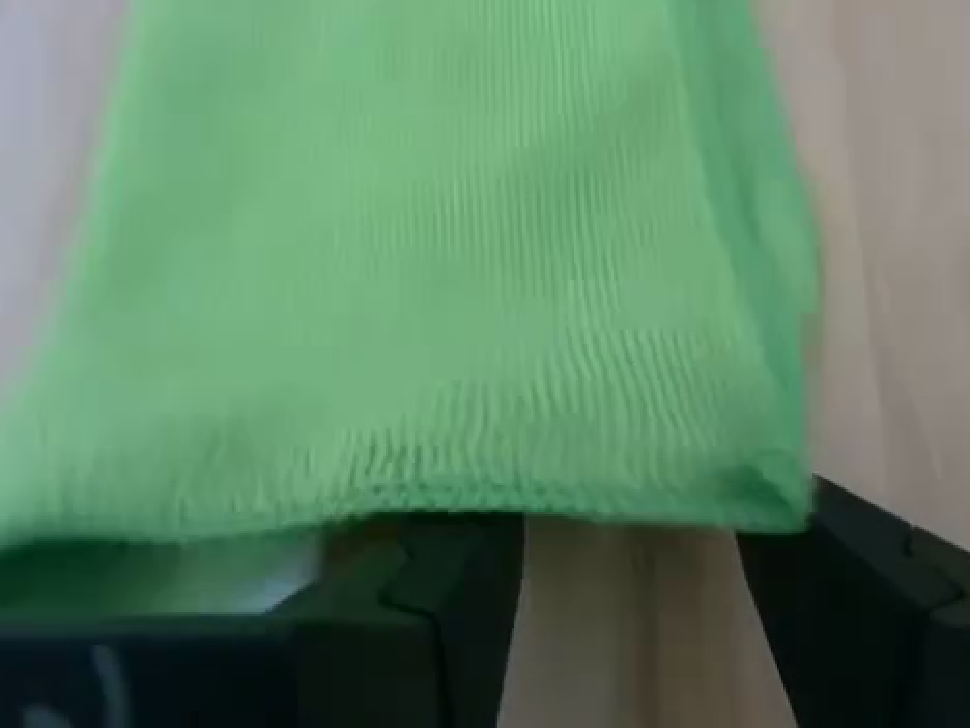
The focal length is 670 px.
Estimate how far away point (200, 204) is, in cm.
14.3
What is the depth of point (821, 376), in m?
0.124
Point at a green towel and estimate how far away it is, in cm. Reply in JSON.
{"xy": [436, 289], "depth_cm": 12.4}
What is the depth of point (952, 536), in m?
0.111
